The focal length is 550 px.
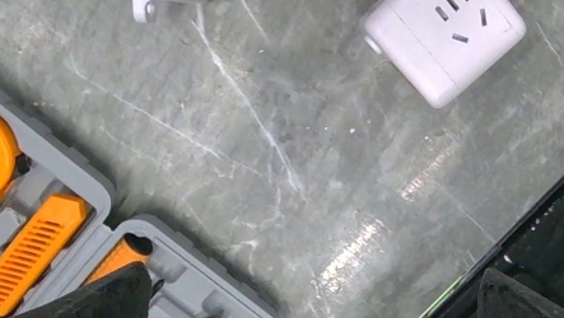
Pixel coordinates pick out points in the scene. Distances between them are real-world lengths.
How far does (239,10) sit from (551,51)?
0.178 m

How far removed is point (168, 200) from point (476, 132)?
19.1 cm

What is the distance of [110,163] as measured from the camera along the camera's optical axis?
13.38 inches

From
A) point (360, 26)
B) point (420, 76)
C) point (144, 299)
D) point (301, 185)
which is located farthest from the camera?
point (301, 185)

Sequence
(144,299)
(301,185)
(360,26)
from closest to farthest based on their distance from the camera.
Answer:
(144,299)
(360,26)
(301,185)

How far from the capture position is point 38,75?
1.081 ft

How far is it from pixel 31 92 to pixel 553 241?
327 millimetres

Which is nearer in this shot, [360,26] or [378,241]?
[360,26]

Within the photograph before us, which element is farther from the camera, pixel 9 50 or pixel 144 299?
pixel 9 50

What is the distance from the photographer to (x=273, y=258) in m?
0.349

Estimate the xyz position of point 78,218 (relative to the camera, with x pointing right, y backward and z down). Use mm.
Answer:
(-115, -323, 34)

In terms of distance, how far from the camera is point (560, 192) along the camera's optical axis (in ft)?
1.076

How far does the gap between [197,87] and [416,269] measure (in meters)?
0.176

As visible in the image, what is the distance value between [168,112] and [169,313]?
123mm

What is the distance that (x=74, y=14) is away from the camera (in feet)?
1.051

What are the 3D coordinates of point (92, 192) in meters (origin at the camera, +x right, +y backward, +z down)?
(-0.106, -0.322, 0.020)

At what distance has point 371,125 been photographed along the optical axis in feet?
1.063

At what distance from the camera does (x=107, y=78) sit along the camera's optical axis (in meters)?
0.328

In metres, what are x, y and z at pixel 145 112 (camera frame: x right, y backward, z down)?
(-0.078, -0.331, -0.026)

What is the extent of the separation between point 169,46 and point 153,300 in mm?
153

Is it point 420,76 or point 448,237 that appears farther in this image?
point 448,237

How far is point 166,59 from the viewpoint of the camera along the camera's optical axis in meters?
0.323

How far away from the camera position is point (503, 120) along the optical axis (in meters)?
0.318
